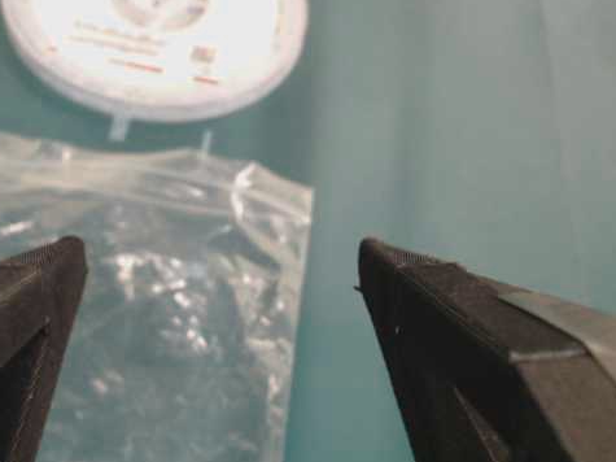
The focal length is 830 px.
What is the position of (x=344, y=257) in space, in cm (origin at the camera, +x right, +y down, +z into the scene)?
(1.8, 1.3, 40.6)

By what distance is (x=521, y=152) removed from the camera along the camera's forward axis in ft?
1.55

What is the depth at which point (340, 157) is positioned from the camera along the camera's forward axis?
0.44 metres

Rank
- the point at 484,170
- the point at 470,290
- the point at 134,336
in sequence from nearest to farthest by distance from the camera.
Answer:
the point at 470,290
the point at 134,336
the point at 484,170

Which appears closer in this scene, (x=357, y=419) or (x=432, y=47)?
(x=357, y=419)

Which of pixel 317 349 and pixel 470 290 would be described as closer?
pixel 470 290

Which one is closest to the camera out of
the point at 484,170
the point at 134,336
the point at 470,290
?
the point at 470,290

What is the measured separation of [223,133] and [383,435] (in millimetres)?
177

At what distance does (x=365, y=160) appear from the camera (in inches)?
17.55

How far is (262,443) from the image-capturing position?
13.59 inches

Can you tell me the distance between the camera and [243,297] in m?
0.38

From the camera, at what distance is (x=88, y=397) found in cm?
33.9

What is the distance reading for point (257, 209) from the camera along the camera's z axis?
0.41 m

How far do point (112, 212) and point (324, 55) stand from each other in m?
0.17

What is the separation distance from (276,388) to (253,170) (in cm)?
11.9

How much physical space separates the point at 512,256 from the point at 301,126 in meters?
0.13

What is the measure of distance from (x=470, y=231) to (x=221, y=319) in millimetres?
144

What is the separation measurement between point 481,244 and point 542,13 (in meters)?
0.20

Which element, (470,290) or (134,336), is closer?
(470,290)

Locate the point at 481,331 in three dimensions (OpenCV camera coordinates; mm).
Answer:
(20, 12, 99)

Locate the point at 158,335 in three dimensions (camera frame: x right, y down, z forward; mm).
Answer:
(-65, 46, 359)

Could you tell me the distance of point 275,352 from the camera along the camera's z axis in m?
0.37

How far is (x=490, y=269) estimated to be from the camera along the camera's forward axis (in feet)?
1.39
